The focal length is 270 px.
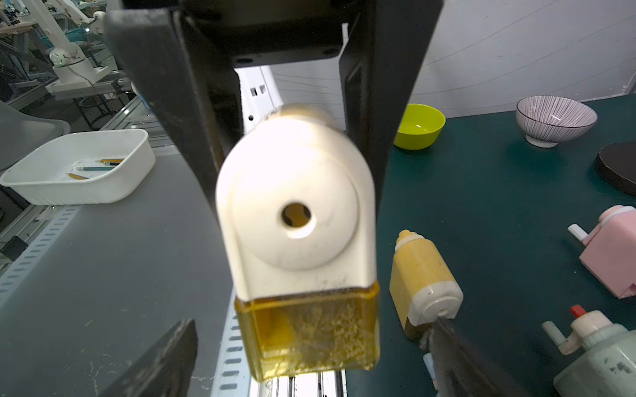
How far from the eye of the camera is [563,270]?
1.159 ft

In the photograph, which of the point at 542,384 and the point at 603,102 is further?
the point at 603,102

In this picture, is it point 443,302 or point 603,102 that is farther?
point 603,102

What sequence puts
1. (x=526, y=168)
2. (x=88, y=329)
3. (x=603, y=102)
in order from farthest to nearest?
(x=603, y=102)
(x=526, y=168)
(x=88, y=329)

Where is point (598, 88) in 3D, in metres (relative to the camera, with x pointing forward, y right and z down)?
(0.587, 0.607, -0.223)

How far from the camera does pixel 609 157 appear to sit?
0.455 m

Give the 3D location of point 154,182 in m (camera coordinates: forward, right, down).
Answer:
(0.532, -0.332, -0.032)

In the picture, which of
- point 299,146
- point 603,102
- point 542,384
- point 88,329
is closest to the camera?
point 299,146

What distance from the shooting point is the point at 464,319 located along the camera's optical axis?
319mm

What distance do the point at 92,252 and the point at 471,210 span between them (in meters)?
0.597

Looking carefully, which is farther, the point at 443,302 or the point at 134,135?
the point at 134,135

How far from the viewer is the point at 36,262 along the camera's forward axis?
411 mm

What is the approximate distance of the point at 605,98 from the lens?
0.619 m

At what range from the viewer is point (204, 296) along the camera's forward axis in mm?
353

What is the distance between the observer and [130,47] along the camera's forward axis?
67 millimetres

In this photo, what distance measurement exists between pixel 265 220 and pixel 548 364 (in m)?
0.357

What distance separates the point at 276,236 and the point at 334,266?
0.066 feet

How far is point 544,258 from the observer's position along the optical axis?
0.365 m

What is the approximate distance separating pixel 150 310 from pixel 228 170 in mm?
363

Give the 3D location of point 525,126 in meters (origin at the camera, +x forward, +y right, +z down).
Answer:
(0.497, 0.378, -0.124)

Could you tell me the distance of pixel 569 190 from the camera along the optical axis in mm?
444

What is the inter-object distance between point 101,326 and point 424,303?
380mm

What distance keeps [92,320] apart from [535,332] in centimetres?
52.1
